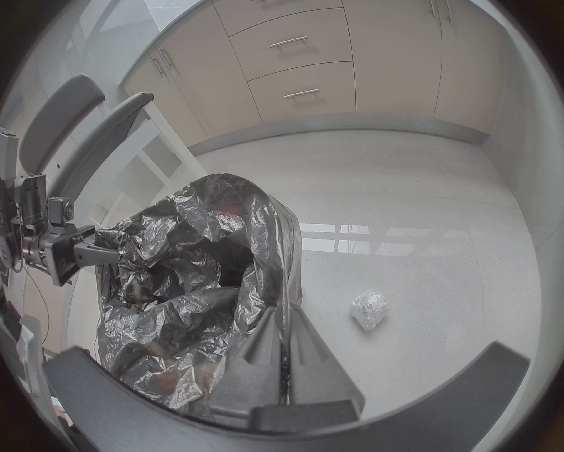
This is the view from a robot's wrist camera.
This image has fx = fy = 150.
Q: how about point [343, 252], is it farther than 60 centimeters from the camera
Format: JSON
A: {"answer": false}
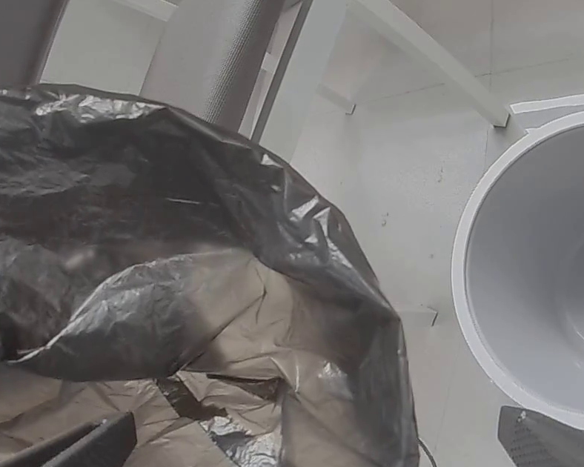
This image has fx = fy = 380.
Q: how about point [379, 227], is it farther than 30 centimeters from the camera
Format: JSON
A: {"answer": true}
